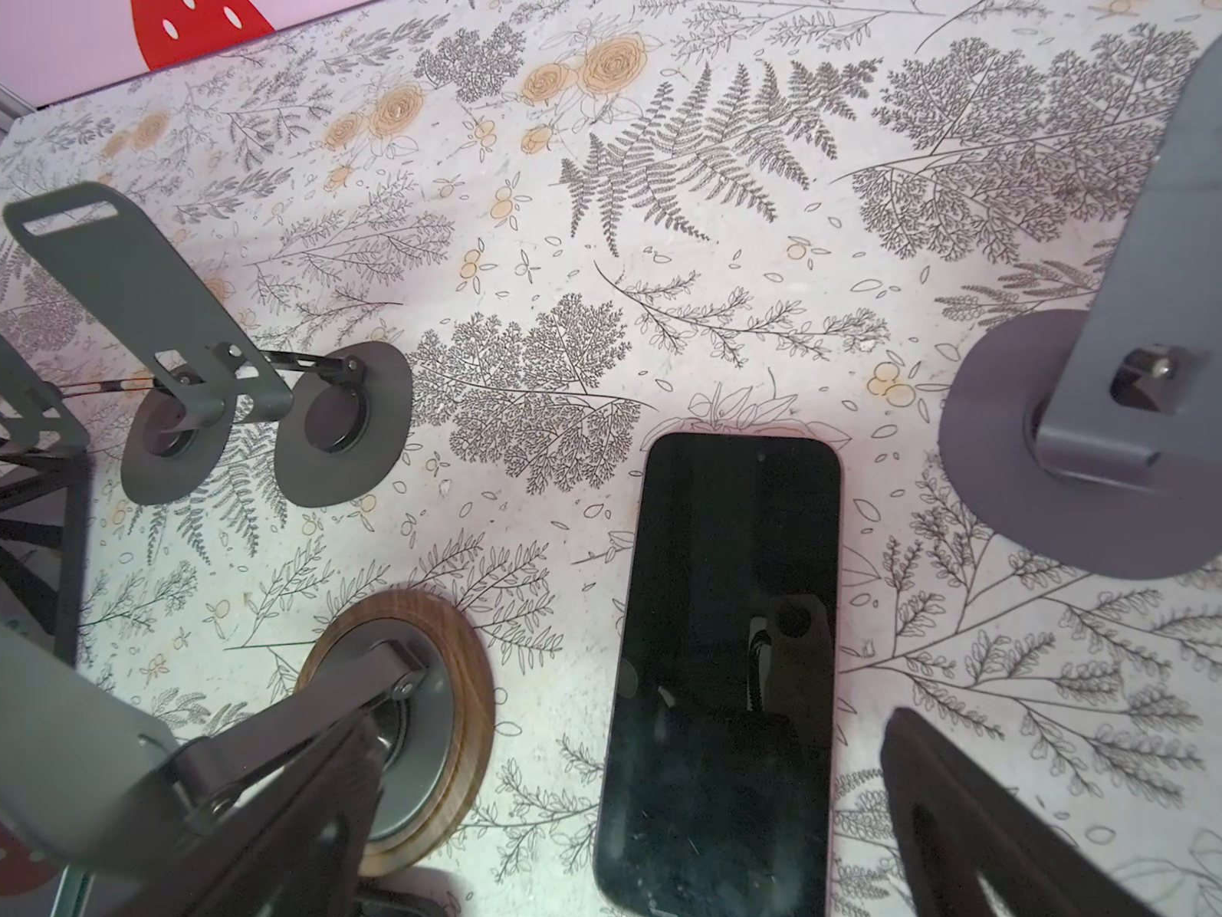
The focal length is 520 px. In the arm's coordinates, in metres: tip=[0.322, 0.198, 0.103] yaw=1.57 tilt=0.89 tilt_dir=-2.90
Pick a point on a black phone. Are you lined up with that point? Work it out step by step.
Black phone: pixel (713, 813)
Where the gripper would land if lowered straight down: (700, 710)
Offset right in the picture ≈ 0.002 m
Offset up in the picture ≈ -0.028 m
Picture right, in the arm's axes = (cos(yaw), sin(yaw)) = (cos(1.57), sin(1.57)) = (0.001, 1.000)
Picture up, in the arm's axes = (-sin(yaw), cos(yaw)) = (-1.000, 0.001)
Move = offset right × picture right + offset up × picture up = 0.002 × (0.001, 1.000) + (-0.028) × (-1.000, 0.001) = (0.028, 0.002) m
Goal = tip + move = (0.322, 0.198) + (0.028, 0.002) = (0.350, 0.200) m
Length of the move = √(0.028² + 0.002²) = 0.028 m
Lined up (within 0.02 m)? 0.028 ≥ 0.02, so no
